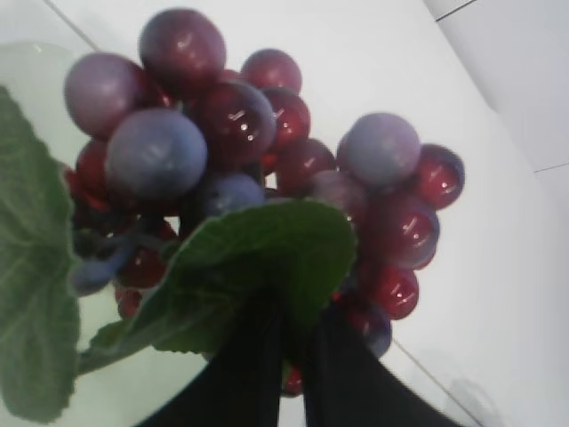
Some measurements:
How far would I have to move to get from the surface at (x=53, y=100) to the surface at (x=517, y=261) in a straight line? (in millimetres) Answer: 804
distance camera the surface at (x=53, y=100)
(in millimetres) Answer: 262
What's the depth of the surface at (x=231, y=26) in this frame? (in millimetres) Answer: 428
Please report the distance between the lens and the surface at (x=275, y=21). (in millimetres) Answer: 479
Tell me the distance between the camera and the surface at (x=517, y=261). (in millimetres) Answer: 808
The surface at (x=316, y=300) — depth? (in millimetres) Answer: 93
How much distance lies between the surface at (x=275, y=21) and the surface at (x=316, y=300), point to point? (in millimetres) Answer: 442
